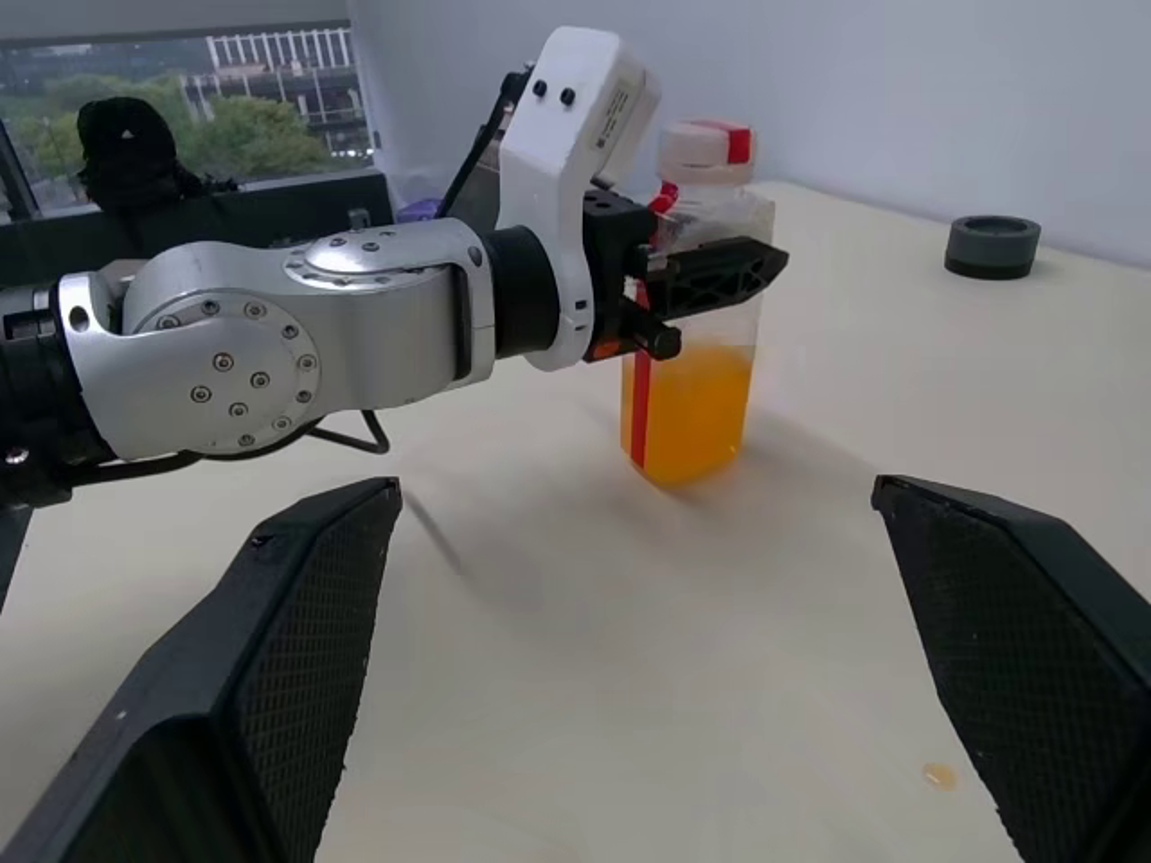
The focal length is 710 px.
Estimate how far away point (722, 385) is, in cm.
32.6
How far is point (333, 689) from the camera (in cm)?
7.6
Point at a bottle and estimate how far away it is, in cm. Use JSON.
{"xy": [686, 403], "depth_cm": 32.4}
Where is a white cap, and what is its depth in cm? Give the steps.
Pixel: (702, 151)
Edge pixels: (660, 151), (754, 151)
Span in the image = 754 - 660 = 94 px
Real span ≈ 3.6 cm
Depth = focal length * real span / span in the image = 710 * 3.6 / 94 = 27.2 cm
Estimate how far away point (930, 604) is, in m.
0.089
